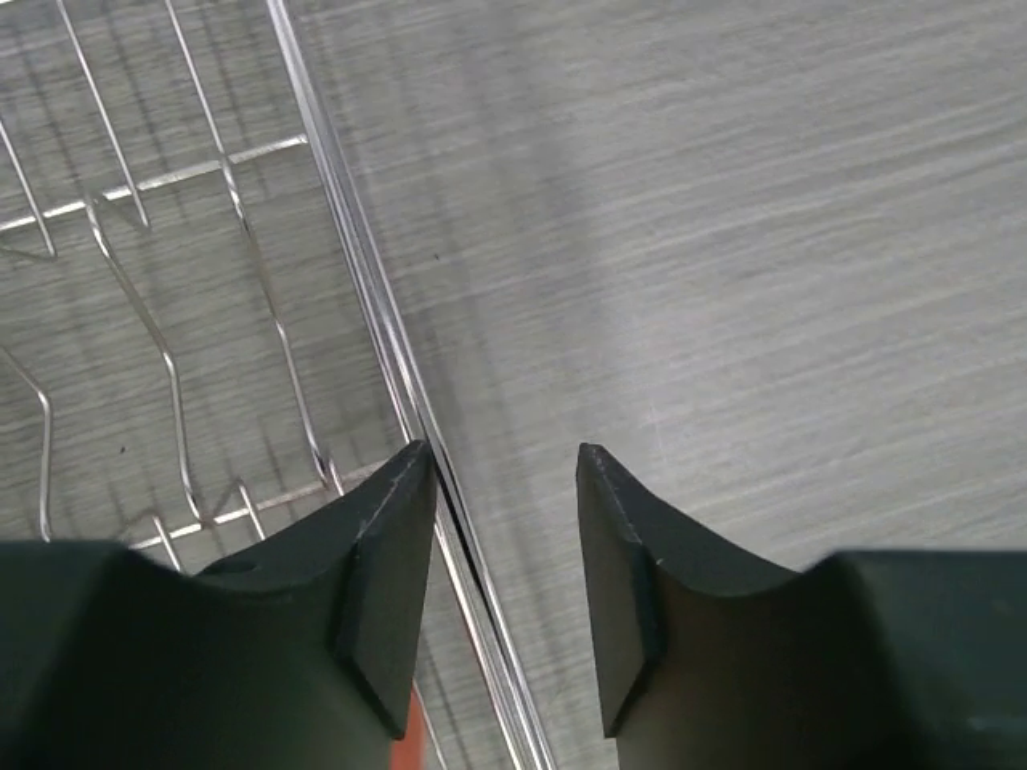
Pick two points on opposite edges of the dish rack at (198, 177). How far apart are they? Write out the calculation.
Actual span: about 14.9 cm
Opposite edges: (12, 473), (407, 340)
Span in pixels = sqrt((407 - 12)^2 + (473 - 340)^2) = 417 px
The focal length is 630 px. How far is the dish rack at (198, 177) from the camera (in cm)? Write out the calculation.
Distance = focal length * actual span / span in pixels = 630 * 14.9 / 417 = 22.5 cm
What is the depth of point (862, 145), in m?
0.241
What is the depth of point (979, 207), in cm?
24.9
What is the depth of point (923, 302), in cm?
25.1
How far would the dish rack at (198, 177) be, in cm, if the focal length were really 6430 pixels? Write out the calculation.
Distance = focal length * actual span / span in pixels = 6430 * 14.9 / 417 = 229.8 cm
